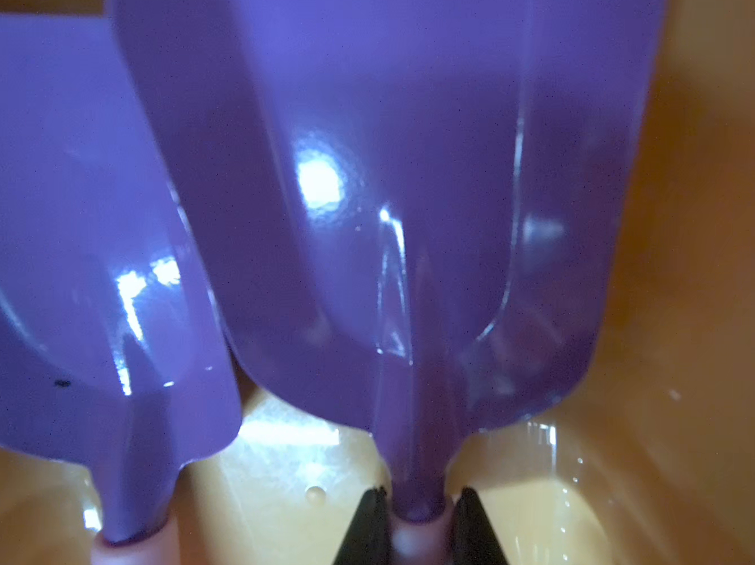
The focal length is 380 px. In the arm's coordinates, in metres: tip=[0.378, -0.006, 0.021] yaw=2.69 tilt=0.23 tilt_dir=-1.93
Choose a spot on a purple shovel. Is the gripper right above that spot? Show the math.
Purple shovel: at (52, 340)
Spot straight below the gripper: (420, 513)
Offset right in the image ≈ -0.084 m
Offset up in the image ≈ 0.040 m
Image right, in the arm's axes = (cos(yaw), sin(yaw)) = (cos(2.69), sin(2.69)) = (-0.900, 0.436)
Image up, in the arm's axes = (-sin(yaw), cos(yaw)) = (-0.436, -0.900)
Move = offset right × image right + offset up × image up = -0.084 × (-0.900, 0.436) + 0.040 × (-0.436, -0.900) = (0.058, -0.073) m
New position = tip + move = (0.378, -0.006) + (0.058, -0.073) = (0.436, -0.079) m
Distance to move = √(0.058² + (-0.073)²) = 0.093 m
Lined up (within 0.02 m)? 0.093 ≥ 0.02, so no
